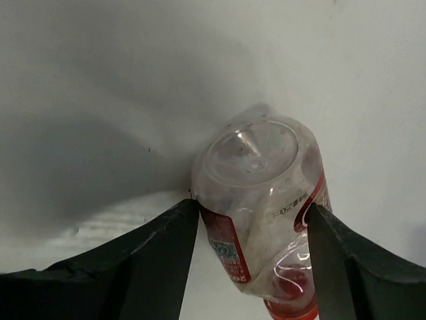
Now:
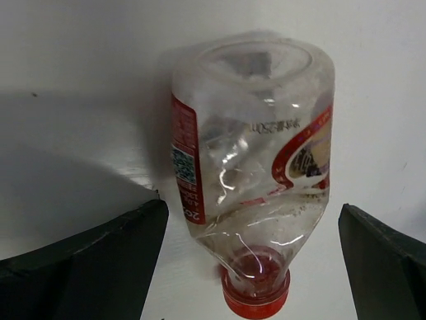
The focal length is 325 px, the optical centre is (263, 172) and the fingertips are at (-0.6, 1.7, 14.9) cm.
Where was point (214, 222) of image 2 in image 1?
[258, 275]
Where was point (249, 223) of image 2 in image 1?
[280, 259]
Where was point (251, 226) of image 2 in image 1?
[282, 260]
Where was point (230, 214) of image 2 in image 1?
[267, 263]
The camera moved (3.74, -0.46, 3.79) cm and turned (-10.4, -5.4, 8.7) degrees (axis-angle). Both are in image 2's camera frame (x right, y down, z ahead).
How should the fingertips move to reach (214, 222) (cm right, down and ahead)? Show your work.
Same point in image 1: (258, 275)
Lens distortion: small
Corrected for the turn = (258, 275) rotated by (10.4, 5.4, -8.7) degrees = (299, 211)
Shift in x = 299 − 214 = 85 px
Pixels from centre = 299 − 263 = 36 px
Depth = (focal length × move right − pixels from centre × move ahead) / shift = (325 × 3.74 − 36 × 3.79) / 85 = (1215.5 − 136.44) / 85 = 1079.06 / 85 = 12.7 cm
Right of the camera = (x − centre x) × depth / focal length = (214 − 263) × 12.7 / 325 = -1.9 cm
Down from the camera = (y − centre y) × depth / focal length = (222 − 172) × 12.7 / 325 = 2.0 cm
Offset = (right, down, depth) − fingertips = (-1.9, 2.0, 12.7) − (-0.6, 1.7, 14.9) = (-1.3, 0.3, -2.2) cm
Is that point where the fingertips would close? maybe
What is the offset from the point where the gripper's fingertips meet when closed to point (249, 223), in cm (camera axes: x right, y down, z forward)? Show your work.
Same point in image 1: (280, 259)
Lens distortion: small
Corrected for the turn = (280, 259) rotated by (10.4, 5.4, -8.7) degrees = (318, 193)
Shift in x = 318 − 249 = 69 px
Pixels from centre = 318 − 263 = 55 px
Depth = (focal length × move right − pixels from centre × move ahead) / shift = (325 × 3.74 − 55 × 3.79) / 69 = (1215.5 − 208.45) / 69 = 1007.05 / 69 = 14.6 cm
Right of the camera = (x − centre x) × depth / focal length = (249 − 263) × 14.6 / 325 = -0.6 cm
Down from the camera = (y − centre y) × depth / focal length = (223 − 172) × 14.6 / 325 = 2.3 cm
Offset = (right, down, depth) − fingertips = (-0.6, 2.3, 14.6) − (-0.6, 1.7, 14.9) = (0.0, 0.6, -0.3) cm
Is that point where the fingertips would close? yes
